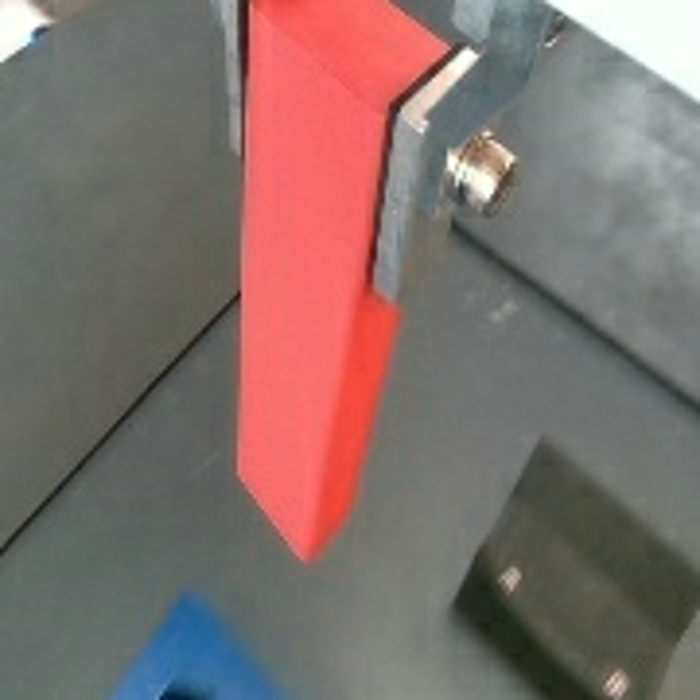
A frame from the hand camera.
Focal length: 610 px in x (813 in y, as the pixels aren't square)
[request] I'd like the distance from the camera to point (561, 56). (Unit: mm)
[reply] 527 mm
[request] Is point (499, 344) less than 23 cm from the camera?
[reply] no
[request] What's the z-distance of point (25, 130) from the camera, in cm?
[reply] 40.1 cm
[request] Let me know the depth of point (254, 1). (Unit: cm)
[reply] 12.6 cm
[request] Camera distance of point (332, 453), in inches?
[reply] 7.4 in
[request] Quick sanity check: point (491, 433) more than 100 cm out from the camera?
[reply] no
